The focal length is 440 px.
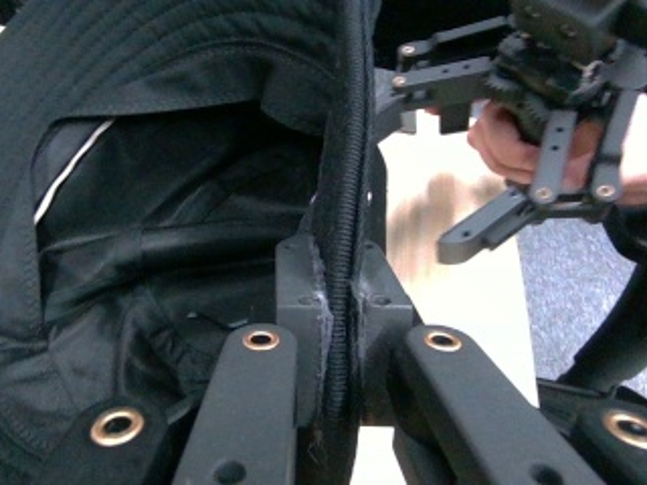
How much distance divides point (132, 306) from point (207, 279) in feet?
0.15

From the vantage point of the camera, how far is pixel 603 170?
19.4 cm

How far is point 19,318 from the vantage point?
0.23m

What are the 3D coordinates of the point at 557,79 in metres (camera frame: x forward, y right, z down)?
(0.206, 0.104, -0.073)

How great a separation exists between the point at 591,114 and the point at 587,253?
1.27 meters

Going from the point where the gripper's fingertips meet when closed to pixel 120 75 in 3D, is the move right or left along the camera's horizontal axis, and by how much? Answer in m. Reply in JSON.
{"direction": "left", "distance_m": 0.102}

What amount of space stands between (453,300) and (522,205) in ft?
0.31

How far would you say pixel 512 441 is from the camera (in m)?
0.05

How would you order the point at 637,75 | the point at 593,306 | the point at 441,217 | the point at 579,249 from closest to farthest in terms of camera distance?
the point at 637,75
the point at 441,217
the point at 593,306
the point at 579,249

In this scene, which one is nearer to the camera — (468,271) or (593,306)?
(468,271)

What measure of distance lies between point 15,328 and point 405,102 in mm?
246

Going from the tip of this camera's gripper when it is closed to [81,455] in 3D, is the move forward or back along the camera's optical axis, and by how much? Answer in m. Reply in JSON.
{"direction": "back", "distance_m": 0.066}

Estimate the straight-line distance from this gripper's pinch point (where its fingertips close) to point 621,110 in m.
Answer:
0.17

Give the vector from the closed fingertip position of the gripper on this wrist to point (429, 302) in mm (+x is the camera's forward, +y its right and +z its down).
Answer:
(158, 64, 29)

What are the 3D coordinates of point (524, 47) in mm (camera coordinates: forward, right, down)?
(217, 95, -93)

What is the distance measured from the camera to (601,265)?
1304 mm

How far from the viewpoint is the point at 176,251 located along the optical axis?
26.0 centimetres

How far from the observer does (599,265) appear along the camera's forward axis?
1303 millimetres

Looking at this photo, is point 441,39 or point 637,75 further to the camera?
point 441,39

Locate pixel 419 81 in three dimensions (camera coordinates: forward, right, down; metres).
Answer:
(0.234, 0.049, -0.084)

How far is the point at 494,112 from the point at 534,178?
70 mm

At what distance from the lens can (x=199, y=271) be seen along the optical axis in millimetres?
270

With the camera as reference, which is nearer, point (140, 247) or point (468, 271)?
point (140, 247)

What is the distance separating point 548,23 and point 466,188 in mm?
152

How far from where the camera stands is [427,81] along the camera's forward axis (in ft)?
0.77

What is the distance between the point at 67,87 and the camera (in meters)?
0.21

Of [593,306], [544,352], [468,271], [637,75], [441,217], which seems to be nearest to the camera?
[637,75]
